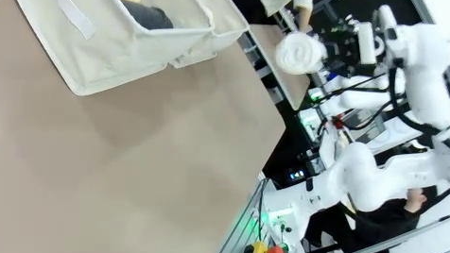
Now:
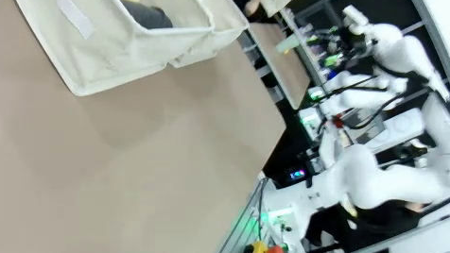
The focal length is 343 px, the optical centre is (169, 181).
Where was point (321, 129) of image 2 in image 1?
[322, 130]
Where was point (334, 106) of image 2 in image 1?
[334, 106]
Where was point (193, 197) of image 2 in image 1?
[193, 197]
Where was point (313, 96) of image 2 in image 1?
[313, 97]
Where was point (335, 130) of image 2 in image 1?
[335, 131]
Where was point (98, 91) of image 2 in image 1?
[99, 91]
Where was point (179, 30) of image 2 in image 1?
[179, 31]
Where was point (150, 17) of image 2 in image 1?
[151, 17]
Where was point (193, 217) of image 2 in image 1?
[193, 217]
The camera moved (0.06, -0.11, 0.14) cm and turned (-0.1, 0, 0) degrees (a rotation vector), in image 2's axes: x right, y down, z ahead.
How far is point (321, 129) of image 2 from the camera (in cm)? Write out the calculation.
Same point in image 1: (322, 130)
Lens distortion: too large to triangulate
Depth by eye ~ 214.9 cm
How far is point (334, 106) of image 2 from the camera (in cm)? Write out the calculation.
Same point in image 1: (334, 106)
Lens distortion: too large to triangulate
Depth by eye ~ 192.6 cm
